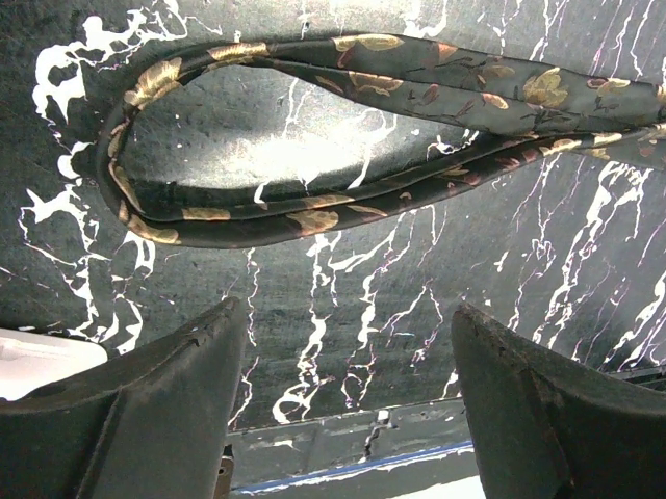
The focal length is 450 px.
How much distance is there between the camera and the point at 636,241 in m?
0.35

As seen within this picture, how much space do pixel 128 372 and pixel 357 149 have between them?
6.54 inches

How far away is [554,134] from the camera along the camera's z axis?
0.26 meters

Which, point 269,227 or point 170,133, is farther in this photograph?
point 269,227

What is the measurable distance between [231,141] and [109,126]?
0.05 metres

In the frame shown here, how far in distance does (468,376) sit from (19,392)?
18.0 centimetres

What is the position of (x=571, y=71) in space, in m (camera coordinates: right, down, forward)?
(0.127, -0.095, 0.231)

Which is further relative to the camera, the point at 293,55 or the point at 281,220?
the point at 281,220

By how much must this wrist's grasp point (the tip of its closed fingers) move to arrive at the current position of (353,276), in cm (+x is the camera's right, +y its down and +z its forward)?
(0.7, -0.4, 11.6)

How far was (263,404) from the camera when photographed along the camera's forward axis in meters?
0.29

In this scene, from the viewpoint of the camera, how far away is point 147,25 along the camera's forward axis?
17.0cm

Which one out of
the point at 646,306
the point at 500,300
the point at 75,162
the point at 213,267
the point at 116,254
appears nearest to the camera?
the point at 75,162

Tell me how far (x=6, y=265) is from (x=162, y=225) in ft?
0.22

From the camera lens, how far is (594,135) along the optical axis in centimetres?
26.5

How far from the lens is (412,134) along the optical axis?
0.763 ft

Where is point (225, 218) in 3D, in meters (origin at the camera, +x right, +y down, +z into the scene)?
(-0.050, -0.014, 0.214)

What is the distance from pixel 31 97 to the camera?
0.17 metres

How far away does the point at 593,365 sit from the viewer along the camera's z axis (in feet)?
1.42

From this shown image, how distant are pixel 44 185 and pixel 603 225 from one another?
349 millimetres

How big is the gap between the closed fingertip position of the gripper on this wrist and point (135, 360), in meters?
0.07

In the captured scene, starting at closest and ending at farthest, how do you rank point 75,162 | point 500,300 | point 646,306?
point 75,162, point 500,300, point 646,306

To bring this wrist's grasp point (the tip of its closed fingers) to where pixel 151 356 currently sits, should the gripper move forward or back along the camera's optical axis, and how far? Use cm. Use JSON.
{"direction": "back", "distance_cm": 5.5}

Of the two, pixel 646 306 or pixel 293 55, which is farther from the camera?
pixel 646 306

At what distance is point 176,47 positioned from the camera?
0.18 m

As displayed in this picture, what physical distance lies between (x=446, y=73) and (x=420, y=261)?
115 mm

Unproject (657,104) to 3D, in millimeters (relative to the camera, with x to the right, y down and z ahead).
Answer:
(200, -90, 267)

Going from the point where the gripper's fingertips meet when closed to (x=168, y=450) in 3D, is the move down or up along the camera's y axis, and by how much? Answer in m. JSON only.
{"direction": "down", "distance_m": 0.020}
